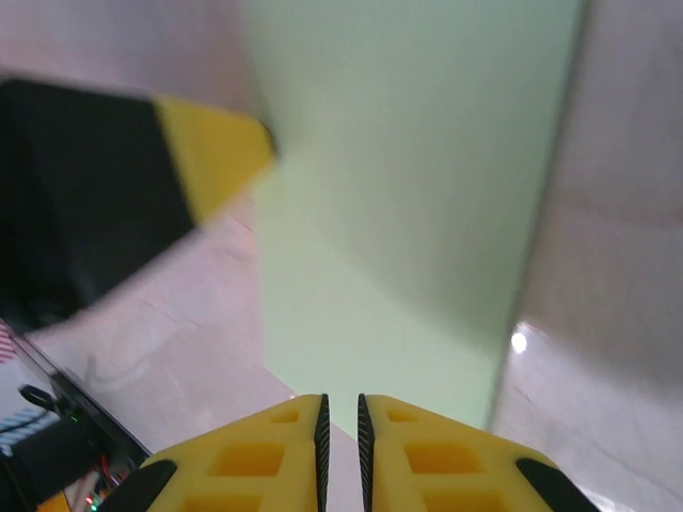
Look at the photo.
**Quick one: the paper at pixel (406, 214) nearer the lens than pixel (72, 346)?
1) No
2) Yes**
2)

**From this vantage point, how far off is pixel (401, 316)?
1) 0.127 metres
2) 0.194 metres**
1)

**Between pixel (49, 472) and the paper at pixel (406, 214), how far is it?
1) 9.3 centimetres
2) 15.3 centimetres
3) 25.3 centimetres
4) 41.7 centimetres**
4)

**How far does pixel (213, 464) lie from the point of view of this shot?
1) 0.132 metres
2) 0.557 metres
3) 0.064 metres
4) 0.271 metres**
3)

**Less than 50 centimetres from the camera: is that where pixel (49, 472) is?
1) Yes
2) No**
1)

